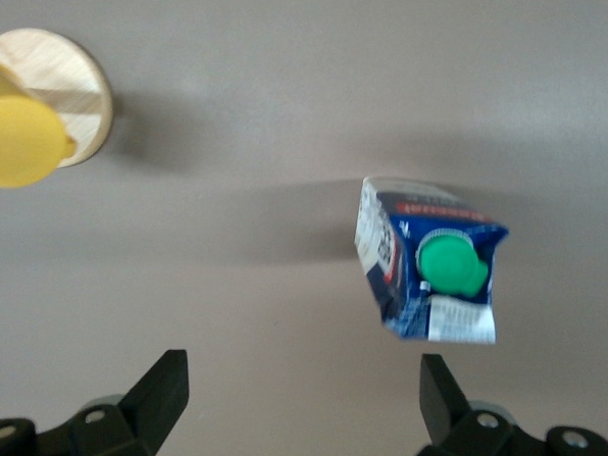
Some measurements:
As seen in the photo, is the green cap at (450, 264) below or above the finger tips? In the photo, the green cap at (450, 264) is above the finger tips.
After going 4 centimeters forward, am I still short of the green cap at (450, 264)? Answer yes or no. Yes
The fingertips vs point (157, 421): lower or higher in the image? In the image, the fingertips appear higher than point (157, 421).
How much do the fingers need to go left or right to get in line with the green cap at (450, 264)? 7.8 centimeters right, roughly.
